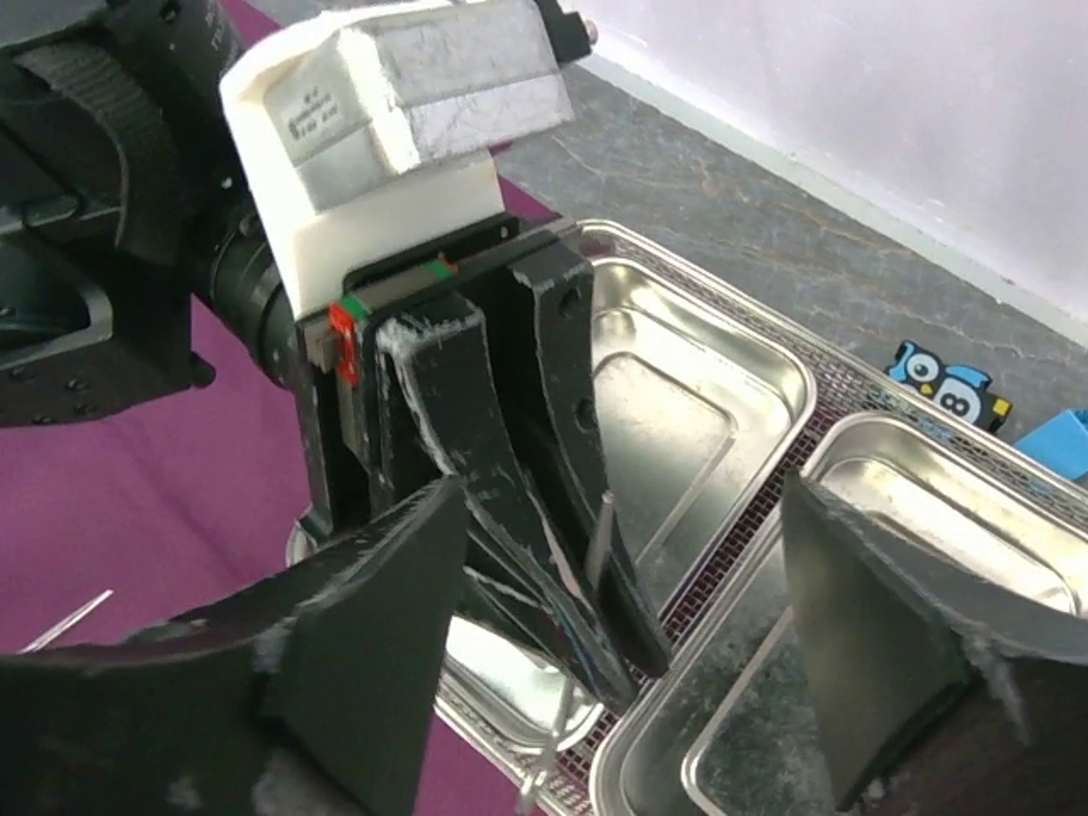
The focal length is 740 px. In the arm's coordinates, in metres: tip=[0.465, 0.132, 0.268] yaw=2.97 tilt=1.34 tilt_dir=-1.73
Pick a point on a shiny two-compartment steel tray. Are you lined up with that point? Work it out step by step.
Shiny two-compartment steel tray: at (701, 390)
Going straight down, the gripper lands at: (655, 659)
Error right in the picture ~ 0.030 m
Error up in the picture ~ 0.151 m
Picture right, in the arm's axes = (cos(yaw), sin(yaw)) = (cos(2.97), sin(2.97)) = (-0.985, 0.171)
Picture up, in the arm's axes = (-sin(yaw), cos(yaw)) = (-0.171, -0.985)
Move = error right * picture right + error up * picture up = 0.030 * (-0.985, 0.171) + 0.151 * (-0.171, -0.985) = (-0.055, -0.144) m
New position = tip + move = (0.465, 0.132) + (-0.055, -0.144) = (0.410, -0.012) m
Length of the move = sqrt((-0.055)**2 + (-0.144)**2) = 0.154 m
Lined up (within 0.02 m)? 0.154 >= 0.02, so no
